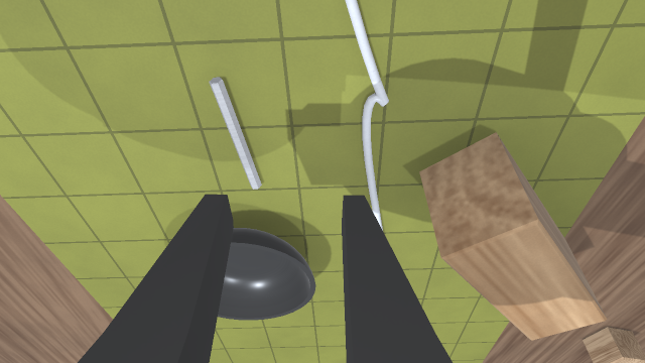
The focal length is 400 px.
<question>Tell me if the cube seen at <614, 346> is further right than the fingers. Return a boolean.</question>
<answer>true</answer>
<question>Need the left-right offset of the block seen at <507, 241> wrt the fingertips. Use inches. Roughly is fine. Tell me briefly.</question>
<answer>From here, 3 inches to the right.</answer>
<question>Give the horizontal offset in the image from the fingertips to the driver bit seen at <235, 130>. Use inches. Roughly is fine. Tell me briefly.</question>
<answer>Roughly 1 inch to the left for the driver bit seen at <235, 130>.</answer>
